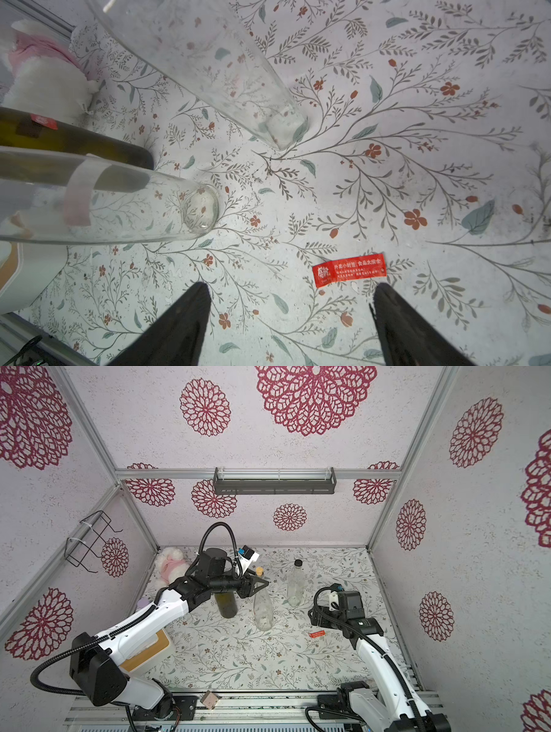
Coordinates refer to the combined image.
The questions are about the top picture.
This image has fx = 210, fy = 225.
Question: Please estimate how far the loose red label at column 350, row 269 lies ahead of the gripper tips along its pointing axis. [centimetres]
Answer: approx. 9.4 cm

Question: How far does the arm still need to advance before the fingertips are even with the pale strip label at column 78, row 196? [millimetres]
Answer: approx. 78 mm

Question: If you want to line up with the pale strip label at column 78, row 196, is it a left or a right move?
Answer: left

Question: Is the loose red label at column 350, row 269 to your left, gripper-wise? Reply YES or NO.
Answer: NO

